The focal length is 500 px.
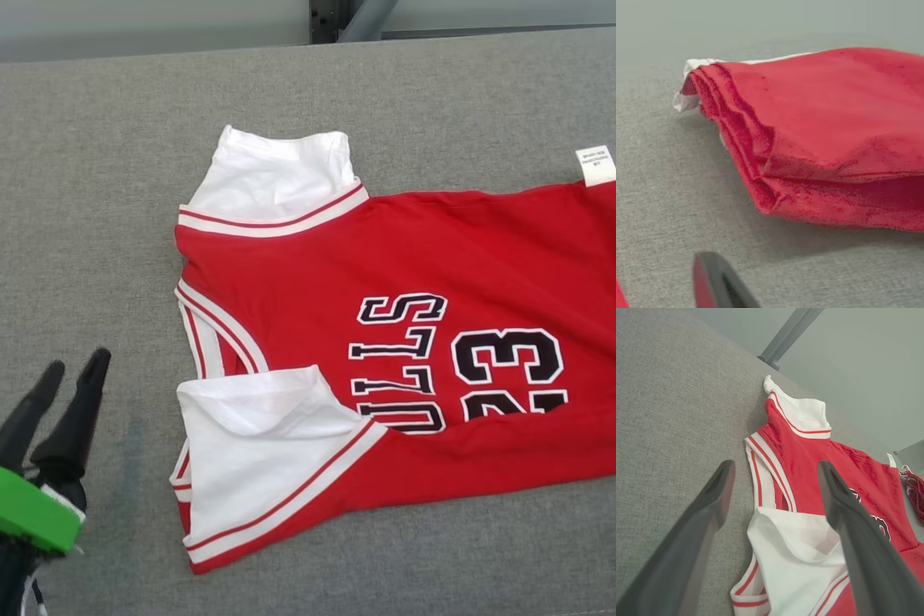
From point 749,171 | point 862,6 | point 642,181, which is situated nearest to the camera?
point 749,171

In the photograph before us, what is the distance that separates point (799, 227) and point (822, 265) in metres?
0.026

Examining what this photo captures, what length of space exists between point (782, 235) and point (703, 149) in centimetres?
8.4

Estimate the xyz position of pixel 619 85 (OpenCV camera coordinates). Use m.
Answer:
(-0.115, -0.058, 0.394)

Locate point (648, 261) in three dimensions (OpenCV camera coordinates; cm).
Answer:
(-5.2, 4.8, 22.3)

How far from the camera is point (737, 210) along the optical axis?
0.856 ft

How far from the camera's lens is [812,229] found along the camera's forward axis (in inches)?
10.00

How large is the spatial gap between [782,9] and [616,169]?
1.920 ft

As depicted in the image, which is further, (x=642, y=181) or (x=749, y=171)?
(x=642, y=181)

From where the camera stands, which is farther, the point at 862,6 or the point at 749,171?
the point at 862,6

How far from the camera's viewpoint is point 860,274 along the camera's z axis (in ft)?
0.766

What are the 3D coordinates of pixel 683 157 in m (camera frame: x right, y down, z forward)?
(-0.048, 0.001, 0.296)

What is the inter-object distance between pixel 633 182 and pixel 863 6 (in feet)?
2.197

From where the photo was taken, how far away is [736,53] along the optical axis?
1.483ft

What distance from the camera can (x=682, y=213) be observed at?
0.254 metres

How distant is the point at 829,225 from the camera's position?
23.4 centimetres

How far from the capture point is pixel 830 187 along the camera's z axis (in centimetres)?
22.9

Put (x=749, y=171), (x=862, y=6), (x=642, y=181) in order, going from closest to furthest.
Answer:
1. (x=749, y=171)
2. (x=642, y=181)
3. (x=862, y=6)

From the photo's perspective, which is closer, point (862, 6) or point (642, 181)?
point (642, 181)

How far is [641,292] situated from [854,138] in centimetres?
10.8

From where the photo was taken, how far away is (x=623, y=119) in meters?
0.337

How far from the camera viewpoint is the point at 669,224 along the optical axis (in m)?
0.246

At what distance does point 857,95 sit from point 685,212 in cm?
10.6
